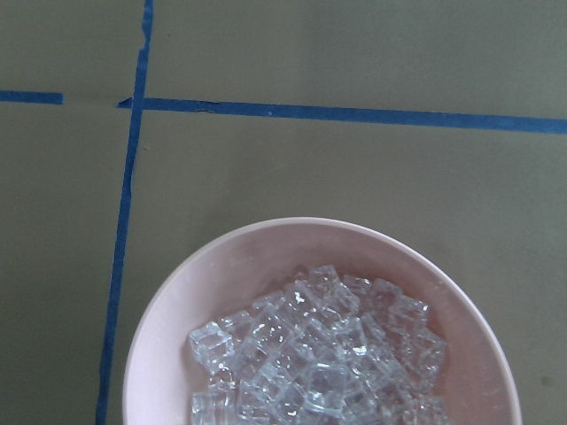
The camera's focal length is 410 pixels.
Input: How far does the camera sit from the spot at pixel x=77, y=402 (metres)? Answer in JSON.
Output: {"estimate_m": 0.342}
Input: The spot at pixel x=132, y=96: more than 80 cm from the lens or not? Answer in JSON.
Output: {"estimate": false}
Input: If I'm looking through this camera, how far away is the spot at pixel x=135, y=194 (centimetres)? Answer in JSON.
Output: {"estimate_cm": 33.8}
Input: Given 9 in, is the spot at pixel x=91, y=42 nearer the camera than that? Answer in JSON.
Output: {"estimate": false}
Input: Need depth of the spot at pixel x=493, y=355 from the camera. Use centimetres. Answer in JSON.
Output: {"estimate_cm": 19.5}
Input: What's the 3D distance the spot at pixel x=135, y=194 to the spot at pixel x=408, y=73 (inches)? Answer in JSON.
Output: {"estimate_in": 9.2}
